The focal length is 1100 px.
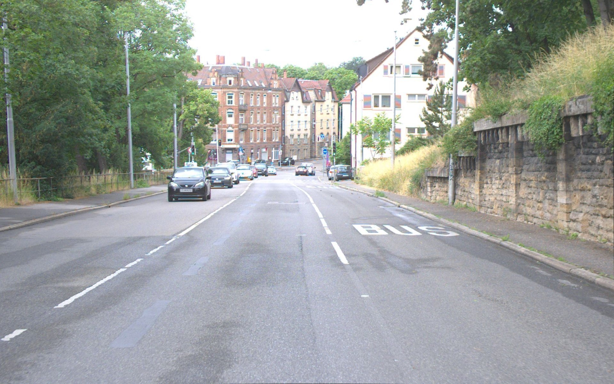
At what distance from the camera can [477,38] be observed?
37.8m

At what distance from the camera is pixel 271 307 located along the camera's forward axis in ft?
37.8

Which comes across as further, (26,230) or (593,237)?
(26,230)

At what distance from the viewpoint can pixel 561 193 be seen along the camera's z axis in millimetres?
23771

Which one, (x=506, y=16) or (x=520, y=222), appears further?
(x=506, y=16)

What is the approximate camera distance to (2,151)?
41.8 meters

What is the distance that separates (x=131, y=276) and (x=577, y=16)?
1992cm

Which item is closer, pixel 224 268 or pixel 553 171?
pixel 224 268

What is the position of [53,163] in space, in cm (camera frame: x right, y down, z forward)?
(-981, -98, 4278)

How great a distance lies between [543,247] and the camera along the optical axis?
1917cm

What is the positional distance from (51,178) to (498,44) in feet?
58.6

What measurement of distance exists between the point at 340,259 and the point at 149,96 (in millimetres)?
59220

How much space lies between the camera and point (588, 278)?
1523cm

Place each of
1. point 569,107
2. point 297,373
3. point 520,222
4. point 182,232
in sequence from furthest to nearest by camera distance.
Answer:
point 520,222, point 182,232, point 569,107, point 297,373

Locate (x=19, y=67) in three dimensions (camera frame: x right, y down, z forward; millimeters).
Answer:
(-9599, -4025, 36905)

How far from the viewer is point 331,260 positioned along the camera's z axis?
1734 cm

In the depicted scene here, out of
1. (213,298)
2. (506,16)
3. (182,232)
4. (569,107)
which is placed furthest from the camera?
(506,16)

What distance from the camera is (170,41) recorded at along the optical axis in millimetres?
73997

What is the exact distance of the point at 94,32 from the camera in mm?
49393

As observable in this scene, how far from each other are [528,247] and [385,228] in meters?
6.95

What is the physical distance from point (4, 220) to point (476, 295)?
56.4 feet

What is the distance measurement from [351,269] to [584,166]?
8028mm

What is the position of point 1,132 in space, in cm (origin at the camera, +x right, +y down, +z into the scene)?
(-1139, -206, 4109)
